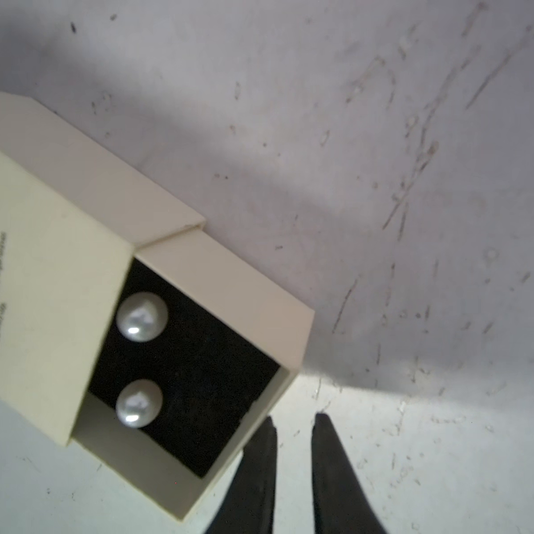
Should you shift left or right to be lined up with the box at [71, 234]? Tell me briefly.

Left!

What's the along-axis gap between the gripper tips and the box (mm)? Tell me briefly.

The box: 10 millimeters.

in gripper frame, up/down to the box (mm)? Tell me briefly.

Target offset 58 millimeters up.

